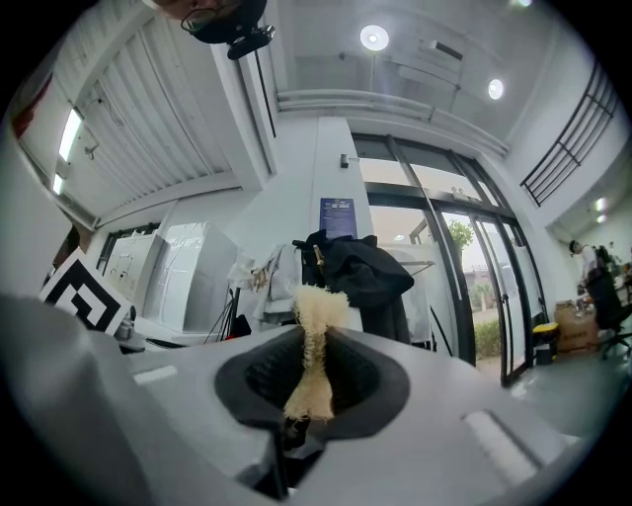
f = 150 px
Prompt: Next: the scrubber @ (316, 317) or pixel (280, 199), which is closer to the camera?
Response: the scrubber @ (316, 317)

Prompt: Could you figure out which of pixel (412, 220) and pixel (248, 126) is farther away?
Response: pixel (412, 220)

Prompt: What's the camera's distance to pixel (322, 174)?
Response: 151 cm

Prompt: What depth does the camera see pixel (342, 126) at?
Response: 215 cm

Prompt: Which is further into the scene, pixel (239, 281) or pixel (254, 170)?
Response: pixel (254, 170)

Prompt: How far is pixel (248, 126) from the scrubber @ (316, 317)?
Response: 158 cm

Prompt: How distant is pixel (254, 170) from pixel (342, 126)?
Response: 199 cm

